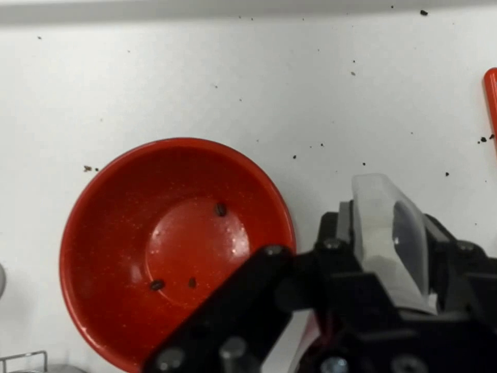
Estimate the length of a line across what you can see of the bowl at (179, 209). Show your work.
Real size ≈ 16.5 cm
Opposite edges: (68, 310), (255, 164)
Size in the image = sqrt((255 - 68)^2 + (310 - 164)^2) = 237 px
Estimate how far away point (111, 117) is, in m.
0.34
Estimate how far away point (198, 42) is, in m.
0.34
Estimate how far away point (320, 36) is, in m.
0.34
